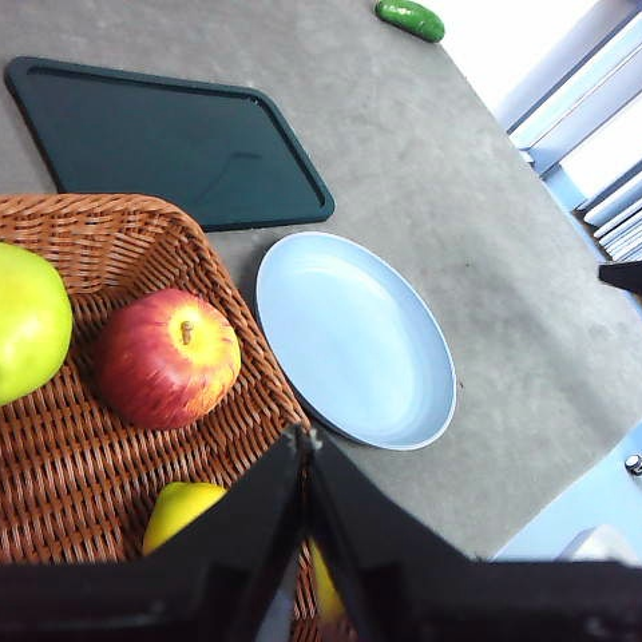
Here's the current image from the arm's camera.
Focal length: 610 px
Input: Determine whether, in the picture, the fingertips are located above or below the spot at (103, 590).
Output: above
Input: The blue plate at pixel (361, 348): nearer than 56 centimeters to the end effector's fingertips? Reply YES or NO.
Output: YES
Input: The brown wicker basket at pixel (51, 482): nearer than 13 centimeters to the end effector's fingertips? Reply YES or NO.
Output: NO
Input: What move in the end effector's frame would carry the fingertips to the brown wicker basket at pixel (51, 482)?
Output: left by 12.5 centimeters, down by 10.8 centimeters, forward by 14.0 centimeters
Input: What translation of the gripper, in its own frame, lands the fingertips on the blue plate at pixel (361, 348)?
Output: right by 4.9 centimeters, down by 12.9 centimeters, forward by 35.8 centimeters
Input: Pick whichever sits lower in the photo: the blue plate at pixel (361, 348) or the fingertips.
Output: the fingertips
